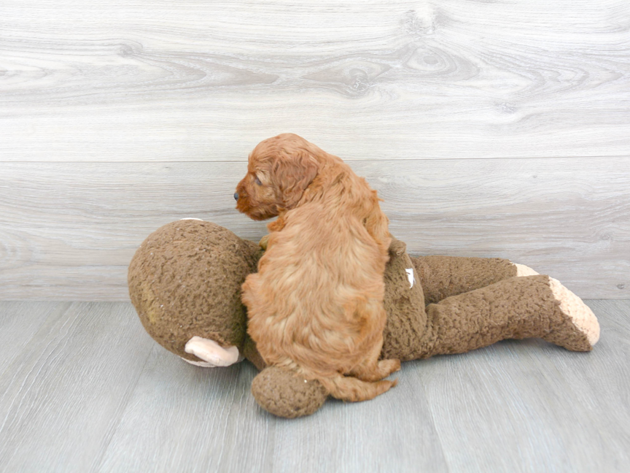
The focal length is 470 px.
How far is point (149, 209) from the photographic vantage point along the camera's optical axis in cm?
109

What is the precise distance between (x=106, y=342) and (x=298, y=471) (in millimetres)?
555

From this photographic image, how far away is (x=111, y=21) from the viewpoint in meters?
0.98

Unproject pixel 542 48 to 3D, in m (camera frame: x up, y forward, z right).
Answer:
(0.39, 0.98, 0.47)

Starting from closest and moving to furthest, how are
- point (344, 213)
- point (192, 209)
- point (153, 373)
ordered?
point (344, 213) → point (153, 373) → point (192, 209)

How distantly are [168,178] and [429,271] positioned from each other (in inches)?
24.1

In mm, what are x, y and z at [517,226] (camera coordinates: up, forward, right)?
(23, 1094, 468)

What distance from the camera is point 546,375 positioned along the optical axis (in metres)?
0.87

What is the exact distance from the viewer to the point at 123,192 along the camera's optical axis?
108 cm

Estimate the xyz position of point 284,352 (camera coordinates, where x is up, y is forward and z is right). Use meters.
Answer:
(-0.19, 0.77, -0.05)

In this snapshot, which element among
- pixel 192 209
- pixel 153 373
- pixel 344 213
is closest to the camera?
pixel 344 213

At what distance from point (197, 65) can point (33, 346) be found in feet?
2.26

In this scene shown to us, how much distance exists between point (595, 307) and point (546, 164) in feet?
1.23

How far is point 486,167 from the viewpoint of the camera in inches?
41.2

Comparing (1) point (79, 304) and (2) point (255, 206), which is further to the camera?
(1) point (79, 304)

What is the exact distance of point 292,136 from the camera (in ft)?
2.69

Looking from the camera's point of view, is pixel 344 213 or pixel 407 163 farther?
pixel 407 163

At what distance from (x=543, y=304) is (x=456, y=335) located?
18 centimetres

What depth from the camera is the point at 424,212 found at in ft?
3.54

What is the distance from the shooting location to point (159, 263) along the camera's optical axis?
82 centimetres

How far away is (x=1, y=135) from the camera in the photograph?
1.06 meters

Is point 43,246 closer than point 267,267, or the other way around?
point 267,267

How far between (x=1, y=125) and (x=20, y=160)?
8 centimetres
